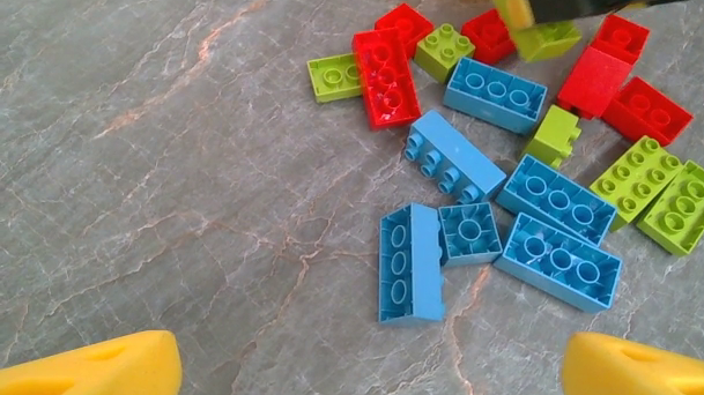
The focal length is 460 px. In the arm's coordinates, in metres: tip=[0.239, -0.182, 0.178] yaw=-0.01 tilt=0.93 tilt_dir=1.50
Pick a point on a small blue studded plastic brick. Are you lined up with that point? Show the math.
Small blue studded plastic brick: pixel (409, 293)
Where the gripper would land if it went straight down: (347, 394)
Error right in the image ≈ 0.032 m
Error up in the image ≈ 0.047 m
Image right, in the arm's axes = (cos(yaw), sin(yaw)) = (cos(-0.01), sin(-0.01)) = (1.000, -0.010)
Image up, in the arm's axes = (-sin(yaw), cos(yaw)) = (0.010, 1.000)
Move = error right * image right + error up * image up = 0.032 * (1.000, -0.010) + 0.047 * (0.010, 1.000) = (0.032, 0.047) m
Goal = tip + move = (0.239, -0.182) + (0.032, 0.047) = (0.271, -0.135) m
Distance to move = sqrt(0.032^2 + 0.047^2) = 0.057 m
Lined up (within 0.02 m)? 0.057 >= 0.02, so no
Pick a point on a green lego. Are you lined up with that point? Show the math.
Green lego: pixel (684, 209)
Where the gripper would land if it went straight down: (347, 394)
Error right in the image ≈ 0.219 m
Error up in the image ≈ 0.109 m
Image right, in the arm's axes = (cos(yaw), sin(yaw)) = (cos(-0.01), sin(-0.01)) = (1.000, -0.010)
Image up, in the arm's axes = (-sin(yaw), cos(yaw)) = (0.010, 1.000)
Move = error right * image right + error up * image up = 0.219 * (1.000, -0.010) + 0.109 * (0.010, 1.000) = (0.220, 0.107) m
Goal = tip + move = (0.239, -0.182) + (0.220, 0.107) = (0.459, -0.075) m
Distance to move = sqrt(0.220^2 + 0.107^2) = 0.245 m
Lined up (within 0.02 m)? 0.245 >= 0.02, so no
